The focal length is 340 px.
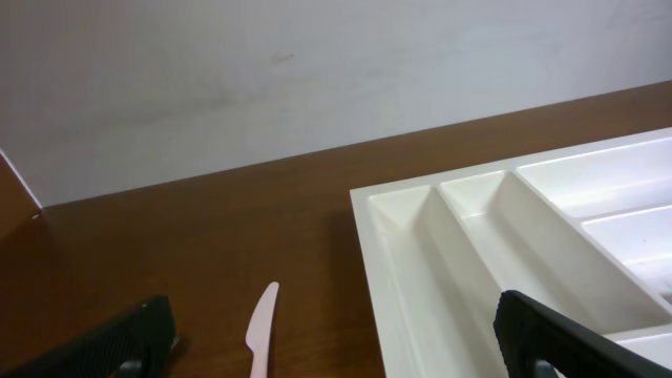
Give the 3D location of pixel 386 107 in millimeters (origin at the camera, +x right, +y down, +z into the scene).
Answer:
(87, -145, 599)

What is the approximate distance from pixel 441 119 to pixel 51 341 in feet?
2.026

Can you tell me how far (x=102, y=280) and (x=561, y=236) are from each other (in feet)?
1.638

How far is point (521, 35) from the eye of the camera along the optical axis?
55.7cm

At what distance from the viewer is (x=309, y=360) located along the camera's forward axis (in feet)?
0.894

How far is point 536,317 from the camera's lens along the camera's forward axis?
0.077 m

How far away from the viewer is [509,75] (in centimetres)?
58.6

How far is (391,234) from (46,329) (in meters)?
0.383

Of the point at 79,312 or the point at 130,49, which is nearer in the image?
the point at 79,312

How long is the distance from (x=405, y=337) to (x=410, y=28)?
1.581ft

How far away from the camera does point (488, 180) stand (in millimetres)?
370

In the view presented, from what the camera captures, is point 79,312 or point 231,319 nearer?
point 231,319

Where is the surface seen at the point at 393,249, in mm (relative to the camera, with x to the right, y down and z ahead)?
(60, 63, 365)

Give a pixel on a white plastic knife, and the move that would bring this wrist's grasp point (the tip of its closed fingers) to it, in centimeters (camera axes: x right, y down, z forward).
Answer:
(260, 331), offset (-6.7, 9.2, 20.8)

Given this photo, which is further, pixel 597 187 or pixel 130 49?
pixel 130 49

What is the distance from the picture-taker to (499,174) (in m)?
0.368

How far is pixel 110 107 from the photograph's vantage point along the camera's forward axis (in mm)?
570

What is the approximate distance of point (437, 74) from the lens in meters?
0.578
